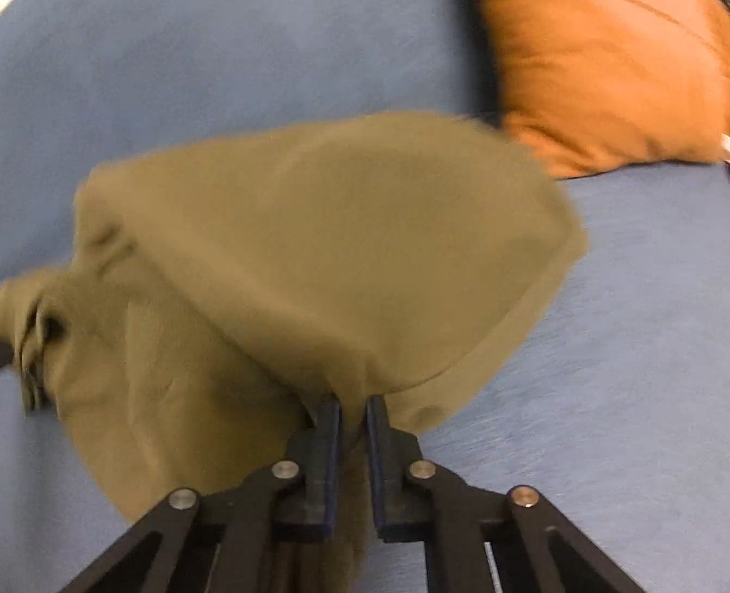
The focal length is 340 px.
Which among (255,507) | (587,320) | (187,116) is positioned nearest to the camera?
(255,507)

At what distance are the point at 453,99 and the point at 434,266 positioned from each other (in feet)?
0.899

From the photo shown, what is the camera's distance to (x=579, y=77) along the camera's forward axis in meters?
0.198

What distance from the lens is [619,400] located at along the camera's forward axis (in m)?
0.162

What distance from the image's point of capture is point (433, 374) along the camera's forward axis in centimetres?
14.0

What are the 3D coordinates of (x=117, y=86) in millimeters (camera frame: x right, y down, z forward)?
(-230, -206, 200)

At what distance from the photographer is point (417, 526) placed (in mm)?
63

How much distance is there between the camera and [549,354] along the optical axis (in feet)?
0.625

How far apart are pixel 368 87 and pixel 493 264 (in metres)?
0.252

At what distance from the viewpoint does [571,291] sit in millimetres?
213

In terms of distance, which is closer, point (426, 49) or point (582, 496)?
point (582, 496)

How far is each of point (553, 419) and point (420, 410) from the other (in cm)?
9.5

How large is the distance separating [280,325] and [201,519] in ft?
0.277

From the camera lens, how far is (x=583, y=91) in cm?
20.5

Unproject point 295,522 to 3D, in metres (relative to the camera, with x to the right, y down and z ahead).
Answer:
(-0.015, 0.051, 0.062)

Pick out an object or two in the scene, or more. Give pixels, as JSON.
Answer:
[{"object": "garment", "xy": [326, 248]}, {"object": "orange cushion", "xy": [620, 63]}]

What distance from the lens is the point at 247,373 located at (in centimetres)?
15.1

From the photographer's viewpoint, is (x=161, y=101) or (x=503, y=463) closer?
(x=503, y=463)
